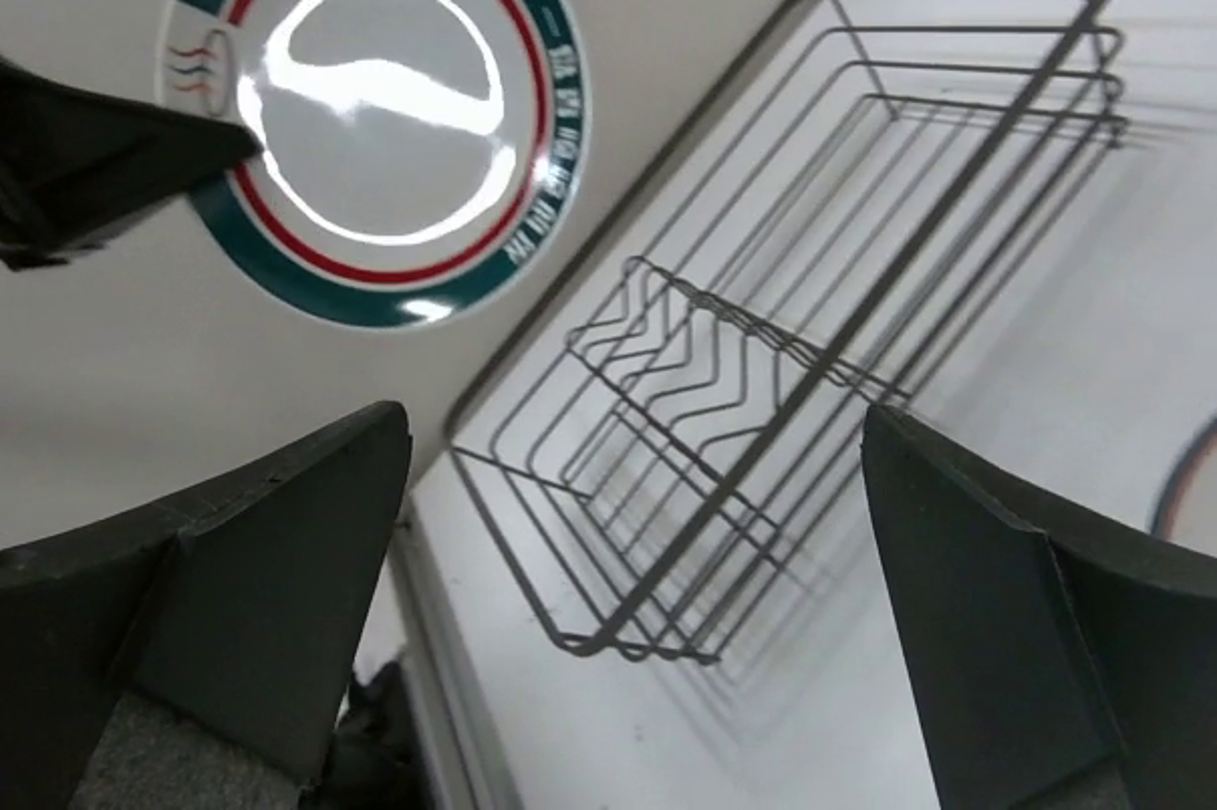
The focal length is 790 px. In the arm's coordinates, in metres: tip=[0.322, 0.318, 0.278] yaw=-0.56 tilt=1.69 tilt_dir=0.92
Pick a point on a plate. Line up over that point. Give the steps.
Plate: pixel (365, 15)
Going straight down, the gripper lands at: (1097, 799)
Offset right in the image: about -0.094 m
Offset up in the image: about 0.221 m
Image right, in the arm's axes = (cos(yaw), sin(yaw)) = (cos(-0.56), sin(-0.56)) = (0.847, -0.531)
Image up, in the arm's axes = (-sin(yaw), cos(yaw)) = (0.531, 0.847)
Move = offset right * image right + offset up * image up = -0.094 * (0.847, -0.531) + 0.221 * (0.531, 0.847) = (0.038, 0.237) m
Target = tip + move = (0.322, 0.318) + (0.038, 0.237) = (0.360, 0.555) m
Distance to move = sqrt(0.038^2 + 0.237^2) = 0.240 m
Lined up before moving (within 0.02 m)? 0.240 >= 0.02, so no
